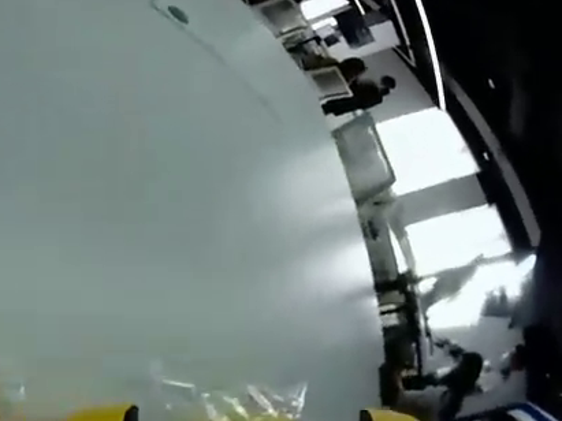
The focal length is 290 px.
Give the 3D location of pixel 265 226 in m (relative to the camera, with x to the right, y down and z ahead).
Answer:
(-0.015, 0.016, 0.290)

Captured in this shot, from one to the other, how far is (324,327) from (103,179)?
300 millimetres

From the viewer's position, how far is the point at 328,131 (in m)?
0.940

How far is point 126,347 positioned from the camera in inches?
4.45

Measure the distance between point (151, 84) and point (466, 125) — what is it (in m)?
5.583

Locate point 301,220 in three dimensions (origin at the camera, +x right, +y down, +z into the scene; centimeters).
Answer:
(2.7, 1.3, 38.6)

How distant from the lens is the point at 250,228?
0.261m

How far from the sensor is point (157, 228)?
16.4cm

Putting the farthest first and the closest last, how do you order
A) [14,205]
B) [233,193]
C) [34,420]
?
[233,193]
[14,205]
[34,420]

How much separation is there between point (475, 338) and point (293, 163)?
13.918 ft

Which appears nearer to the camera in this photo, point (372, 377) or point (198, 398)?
point (198, 398)

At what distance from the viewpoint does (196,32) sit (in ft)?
1.085

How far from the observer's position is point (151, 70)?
214 millimetres

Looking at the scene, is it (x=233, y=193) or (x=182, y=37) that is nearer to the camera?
(x=233, y=193)

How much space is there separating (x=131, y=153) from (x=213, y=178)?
82 mm

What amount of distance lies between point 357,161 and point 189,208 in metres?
1.301

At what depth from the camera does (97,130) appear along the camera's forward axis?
14.6 centimetres

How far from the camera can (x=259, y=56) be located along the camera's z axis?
54.9cm

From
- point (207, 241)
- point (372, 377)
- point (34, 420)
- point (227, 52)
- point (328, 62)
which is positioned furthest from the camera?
point (328, 62)

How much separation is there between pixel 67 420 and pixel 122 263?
0.276 feet

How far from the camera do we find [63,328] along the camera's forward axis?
0.293 ft

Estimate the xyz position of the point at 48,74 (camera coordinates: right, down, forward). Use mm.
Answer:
(-134, -96, 121)

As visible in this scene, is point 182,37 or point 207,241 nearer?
point 207,241
